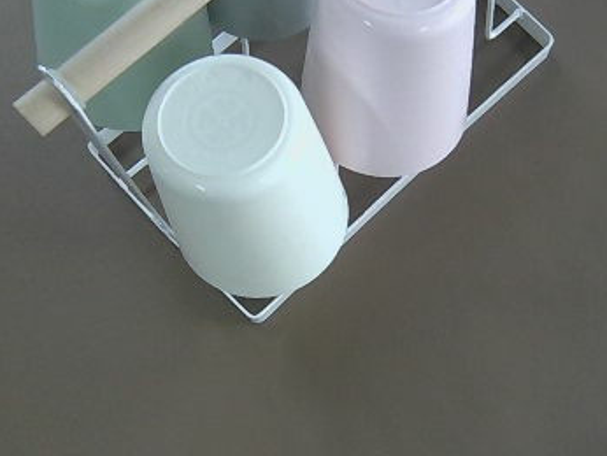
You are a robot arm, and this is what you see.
### What's the depth of the spot at pixel [485, 95] in this frame? (in cm) No need to be exact. Say it as you would aloud.
forty-six centimetres

### The spot at pixel [455, 93] — depth? (in cm) No need to be exact. Say it as you would aloud.
thirty-three centimetres

### Measure how much further back the spot at pixel [590, 341] is relative to the spot at pixel [339, 216]. (in cm) No need to be exact. Say it as you would aloud.
seven centimetres

### How distant is the spot at pixel [349, 441] from the spot at pixel [590, 341]? (in cm) No need to be exact. Say it as you would aloud.
fourteen centimetres

### Give the 3D distance separating the spot at pixel [106, 214] and the spot at pixel [455, 93]. (in cm) No need to be exact. Say it as you would aloud.
twenty-one centimetres

